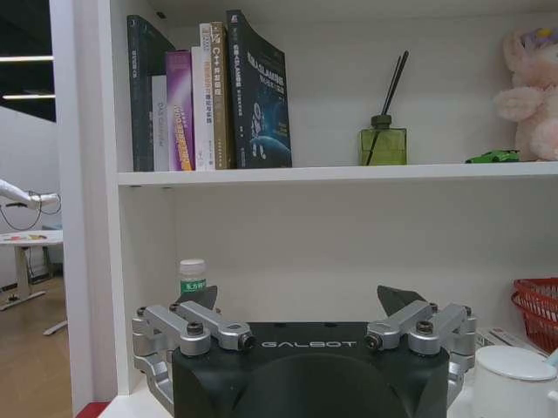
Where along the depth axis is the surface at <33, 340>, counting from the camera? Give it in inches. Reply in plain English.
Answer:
The surface at <33, 340> sits about 101.3 inches away.
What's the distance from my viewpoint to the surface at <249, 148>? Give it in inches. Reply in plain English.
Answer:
It's 21.6 inches away.
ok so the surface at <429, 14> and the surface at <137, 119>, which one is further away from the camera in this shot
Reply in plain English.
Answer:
Looks like the surface at <429, 14>.
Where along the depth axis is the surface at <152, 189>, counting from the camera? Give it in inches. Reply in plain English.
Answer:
About 24.7 inches from the camera.
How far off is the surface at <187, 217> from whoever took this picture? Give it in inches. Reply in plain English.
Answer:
29.4 inches, roughly.
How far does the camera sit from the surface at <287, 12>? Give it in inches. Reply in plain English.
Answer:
26.2 inches, roughly.
